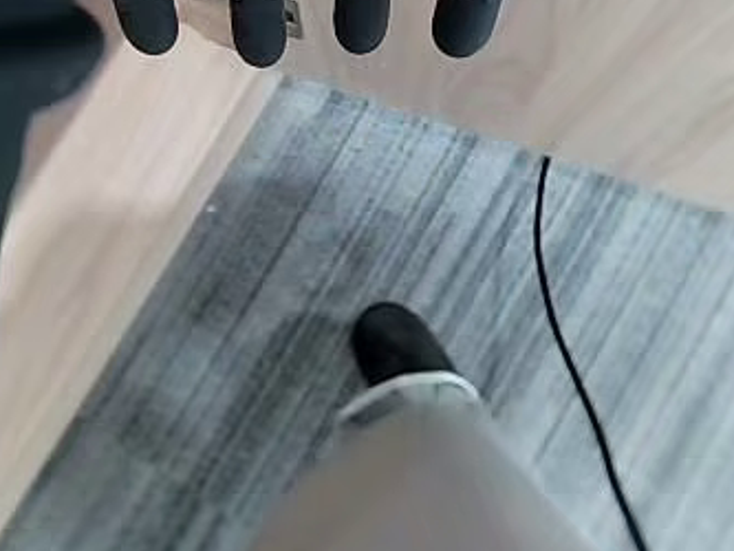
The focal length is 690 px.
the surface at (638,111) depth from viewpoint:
46.5 centimetres
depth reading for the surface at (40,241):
53.5 centimetres
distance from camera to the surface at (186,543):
59.2 centimetres
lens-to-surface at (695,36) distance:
36.6 centimetres
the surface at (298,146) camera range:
62.0 centimetres
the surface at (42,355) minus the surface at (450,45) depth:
35.0 centimetres
